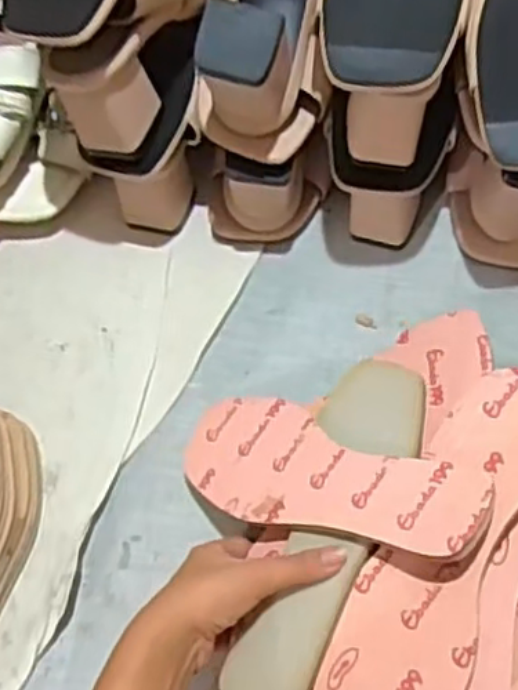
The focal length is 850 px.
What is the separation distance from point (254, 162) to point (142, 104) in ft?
0.269

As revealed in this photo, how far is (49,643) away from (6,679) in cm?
3.5

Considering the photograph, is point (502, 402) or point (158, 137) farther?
point (158, 137)

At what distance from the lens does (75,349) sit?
26.62 inches

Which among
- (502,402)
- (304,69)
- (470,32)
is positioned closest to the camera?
(502,402)

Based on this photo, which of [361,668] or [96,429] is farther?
[96,429]

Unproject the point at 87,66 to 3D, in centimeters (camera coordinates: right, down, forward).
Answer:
(-10.2, -16.6, 60.8)

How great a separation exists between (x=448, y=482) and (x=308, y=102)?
0.296 meters

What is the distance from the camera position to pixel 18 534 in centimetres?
58.2

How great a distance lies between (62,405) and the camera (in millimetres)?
649

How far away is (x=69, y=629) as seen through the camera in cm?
57.1

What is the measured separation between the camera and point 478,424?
495 millimetres

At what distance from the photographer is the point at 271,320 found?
0.669 m

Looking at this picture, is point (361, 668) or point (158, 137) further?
point (158, 137)

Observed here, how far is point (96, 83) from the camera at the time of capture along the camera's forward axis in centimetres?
61.4

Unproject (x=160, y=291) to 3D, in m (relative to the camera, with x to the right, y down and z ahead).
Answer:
(-0.072, -0.036, 0.692)

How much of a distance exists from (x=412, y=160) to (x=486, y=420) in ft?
0.656

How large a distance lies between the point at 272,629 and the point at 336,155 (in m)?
0.330

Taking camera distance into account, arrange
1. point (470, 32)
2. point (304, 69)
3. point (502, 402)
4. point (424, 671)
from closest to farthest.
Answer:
point (424, 671) → point (502, 402) → point (470, 32) → point (304, 69)

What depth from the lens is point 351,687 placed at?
0.448 metres

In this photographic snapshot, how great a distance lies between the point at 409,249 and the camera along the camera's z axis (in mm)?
680

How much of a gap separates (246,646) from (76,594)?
0.498 feet

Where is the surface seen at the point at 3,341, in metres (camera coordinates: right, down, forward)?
(-0.187, 0.003, 0.689)
